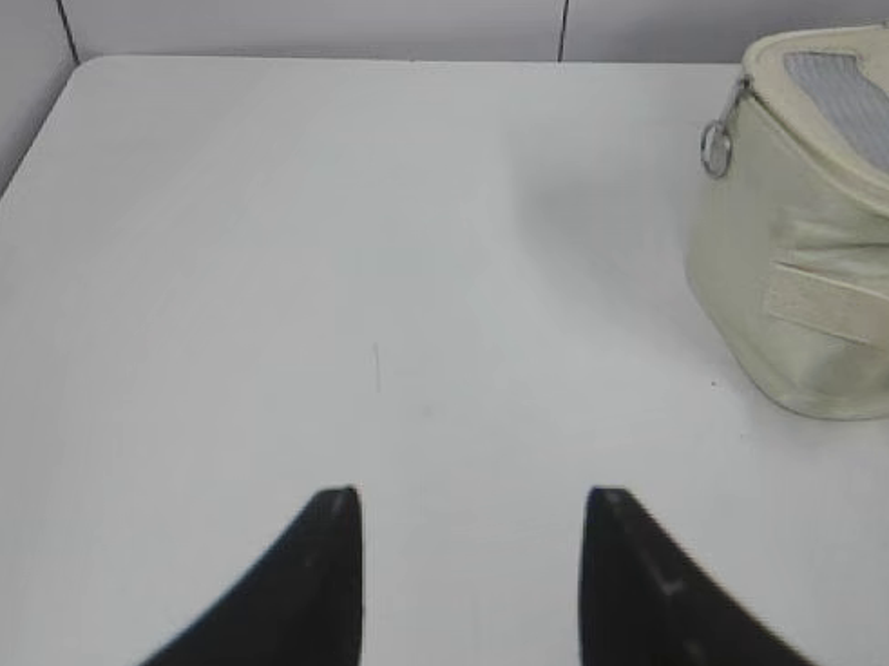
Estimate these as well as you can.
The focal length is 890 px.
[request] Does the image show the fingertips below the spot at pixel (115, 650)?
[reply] no
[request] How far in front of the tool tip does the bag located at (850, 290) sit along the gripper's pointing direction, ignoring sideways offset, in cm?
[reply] 28.7 cm
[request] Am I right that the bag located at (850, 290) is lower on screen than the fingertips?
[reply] no
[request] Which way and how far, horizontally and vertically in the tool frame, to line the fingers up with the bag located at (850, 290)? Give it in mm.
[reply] right: 178 mm, down: 65 mm
